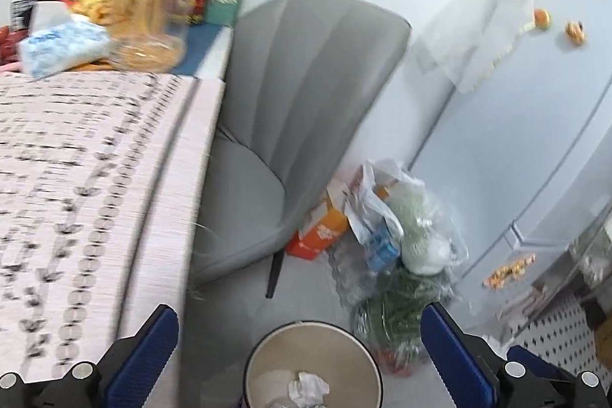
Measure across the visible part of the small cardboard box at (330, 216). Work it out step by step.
Actual size ≈ 29.1 cm
Edges: (302, 258), (346, 193)
Apparent size = √((346 - 302)² + (258 - 193)²) = 78 px
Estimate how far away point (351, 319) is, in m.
1.022
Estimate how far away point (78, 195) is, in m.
0.192
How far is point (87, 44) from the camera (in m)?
0.320
